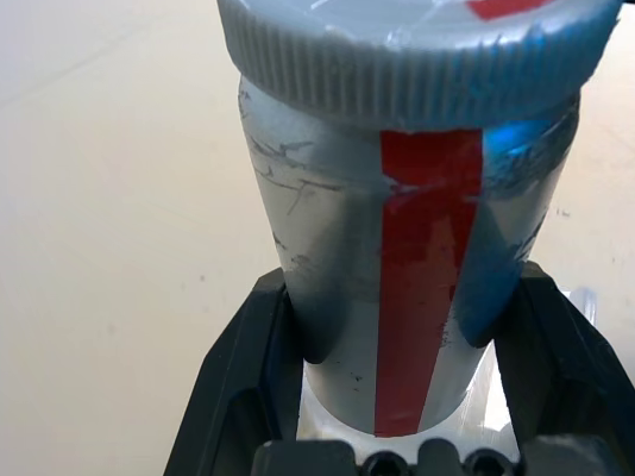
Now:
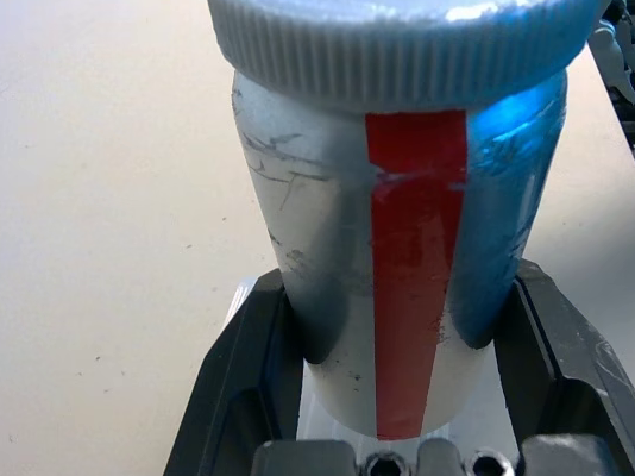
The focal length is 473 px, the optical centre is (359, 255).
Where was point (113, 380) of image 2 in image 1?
[226, 305]
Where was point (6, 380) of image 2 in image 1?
[131, 281]
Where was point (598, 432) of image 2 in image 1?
on the gripper
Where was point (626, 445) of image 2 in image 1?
on the gripper
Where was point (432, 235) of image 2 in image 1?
on the gripper
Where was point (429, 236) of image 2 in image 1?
on the gripper
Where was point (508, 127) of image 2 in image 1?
moved
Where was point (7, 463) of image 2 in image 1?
[123, 354]
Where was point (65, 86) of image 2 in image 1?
[215, 42]
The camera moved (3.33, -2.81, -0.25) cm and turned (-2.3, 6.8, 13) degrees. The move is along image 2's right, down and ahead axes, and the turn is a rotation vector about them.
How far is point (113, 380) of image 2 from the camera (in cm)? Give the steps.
Same point in image 1: (226, 305)
Lens distortion: small
Without the rotation = (226, 305) rotated by (2.3, -6.8, -13) degrees = (178, 324)
Shift in x = 178 − 113 = 65 px
Pixels from centre = 178 − 359 = -181 px
Depth = (focal length × move right − pixels from centre × move ahead) ÷ shift = (473 × 3.33 − (-181) × (-0.25)) ÷ 65 = (1575.09 − 45.25) ÷ 65 = 1529.84 ÷ 65 = 23.5 cm
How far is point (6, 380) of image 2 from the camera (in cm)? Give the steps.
Same point in image 1: (131, 281)
Lens distortion: small
Without the rotation = (131, 281) rotated by (2.3, -6.8, -13) degrees = (69, 324)
Shift in x = 69 − 6 = 63 px
Pixels from centre = 69 − 359 = -290 px
Depth = (focal length × move right − pixels from centre × move ahead) ÷ shift = (473 × 3.33 − (-290) × (-0.25)) ÷ 63 = (1575.09 − 72.5) ÷ 63 = 1502.59 ÷ 63 = 23.9 cm
